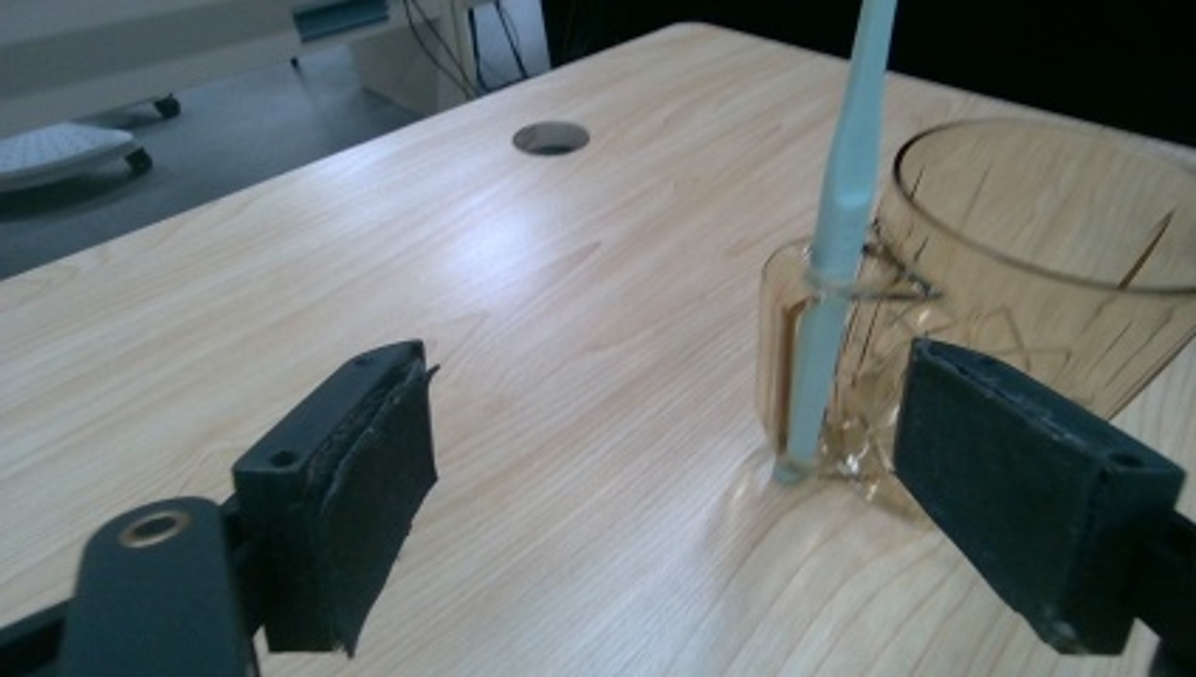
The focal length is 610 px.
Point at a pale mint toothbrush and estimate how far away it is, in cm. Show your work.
Position in the image: (850, 179)
Endpoints: (816, 237), (860, 245)
Size in pixels = √((860 - 816)² + (245 - 237)²) = 45 px
Real size ≈ 1.0 cm
Distance = focal length × real size / size in pixels = 610 × 1.0 / 45 = 13.6 cm
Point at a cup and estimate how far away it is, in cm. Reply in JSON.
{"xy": [999, 218], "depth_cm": 17.6}
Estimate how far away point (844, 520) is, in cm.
19.5
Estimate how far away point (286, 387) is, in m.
0.240
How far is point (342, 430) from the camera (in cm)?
7.2
